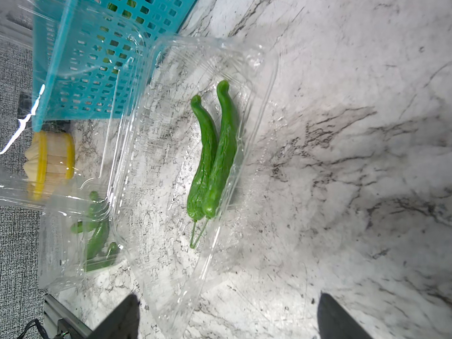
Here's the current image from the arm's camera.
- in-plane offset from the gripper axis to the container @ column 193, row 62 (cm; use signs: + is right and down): [-4, -9]
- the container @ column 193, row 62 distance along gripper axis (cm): 20
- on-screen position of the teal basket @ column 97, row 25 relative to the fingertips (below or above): above
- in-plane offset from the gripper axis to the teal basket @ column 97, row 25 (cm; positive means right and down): [-12, -11]
